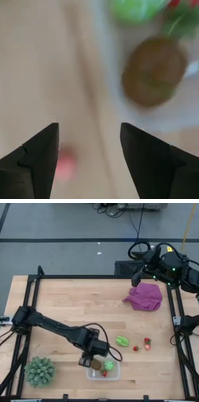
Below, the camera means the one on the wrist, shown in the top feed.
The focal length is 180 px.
Need to know the nearer one: the kiwi near (153, 77) or the spot at (109, 101).
Answer:
The kiwi near (153, 77).
Of the spot at (122, 86) and the spot at (185, 141), which is a longer way from the camera?
Answer:
The spot at (185, 141).
camera distance: the spot at (163, 59) less than the spot at (126, 190)? (yes/no)
Answer:
Yes.
How much distance lies between the spot at (185, 141) and the kiwi near (153, 77), point to point, in centimeters?
Answer:
Around 10.9 cm.
distance the spot at (122, 86) and the spot at (42, 31)
Answer in centimeters.
Answer:
Around 10.3 cm.
